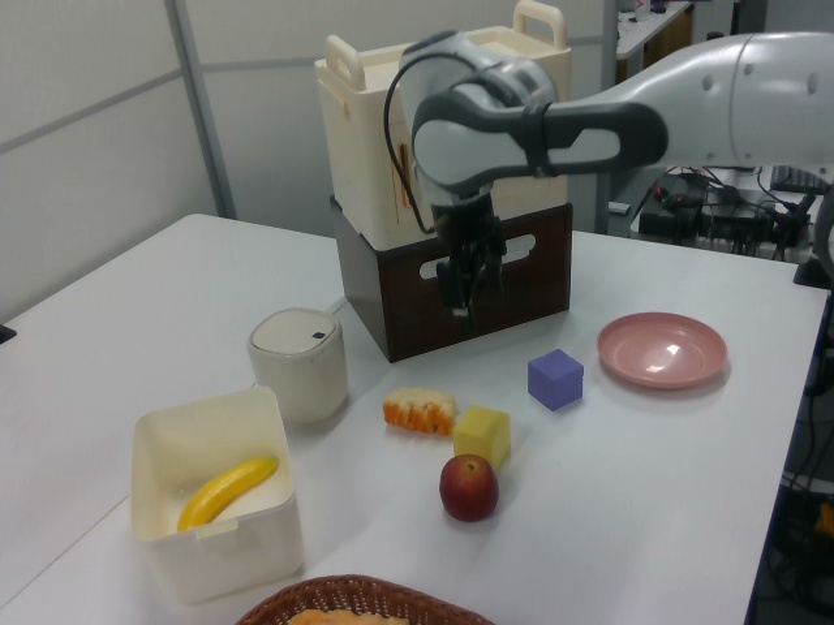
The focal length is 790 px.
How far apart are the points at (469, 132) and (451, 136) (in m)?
0.019
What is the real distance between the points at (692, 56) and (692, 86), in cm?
3.3
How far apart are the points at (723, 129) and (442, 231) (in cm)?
38.2
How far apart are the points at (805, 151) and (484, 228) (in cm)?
39.2
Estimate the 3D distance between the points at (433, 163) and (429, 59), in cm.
13.7
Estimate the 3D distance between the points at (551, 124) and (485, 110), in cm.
7.5
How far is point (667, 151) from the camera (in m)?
0.692
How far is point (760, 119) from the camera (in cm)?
64.2
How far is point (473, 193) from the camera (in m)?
0.925
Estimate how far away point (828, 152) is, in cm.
64.0
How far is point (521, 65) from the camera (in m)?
0.833
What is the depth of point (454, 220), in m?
0.948
